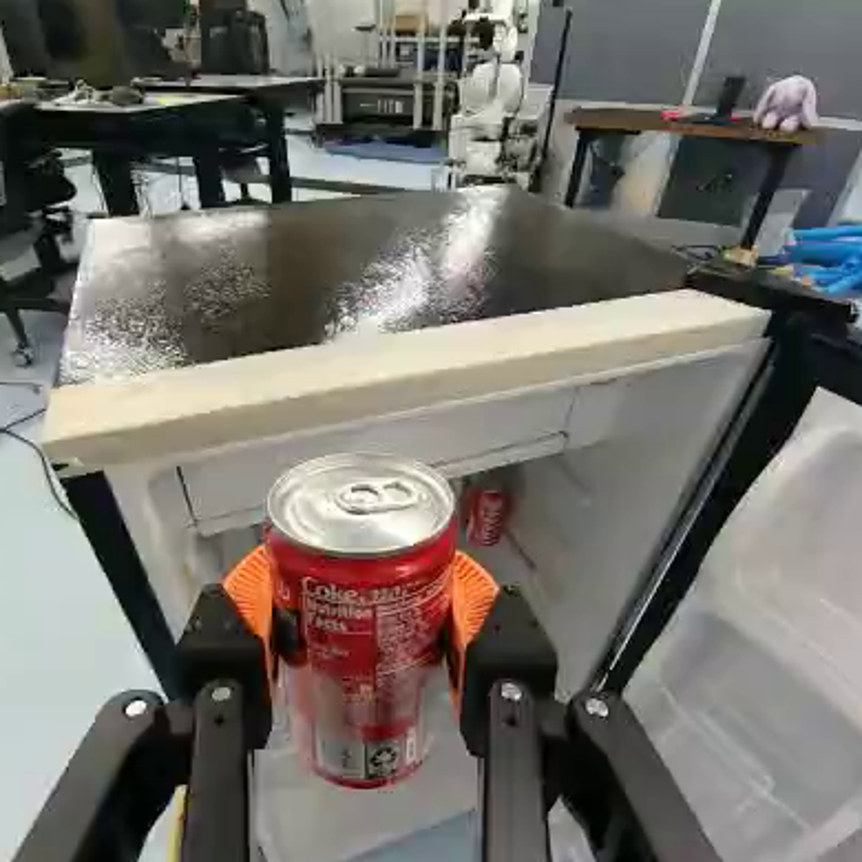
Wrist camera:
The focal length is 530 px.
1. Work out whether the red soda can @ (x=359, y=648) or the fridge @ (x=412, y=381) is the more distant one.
the fridge
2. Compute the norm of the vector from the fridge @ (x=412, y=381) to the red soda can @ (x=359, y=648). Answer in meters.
about 0.163m
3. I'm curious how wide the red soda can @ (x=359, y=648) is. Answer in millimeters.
about 44mm
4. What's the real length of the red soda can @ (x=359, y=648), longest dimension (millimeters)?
about 113mm
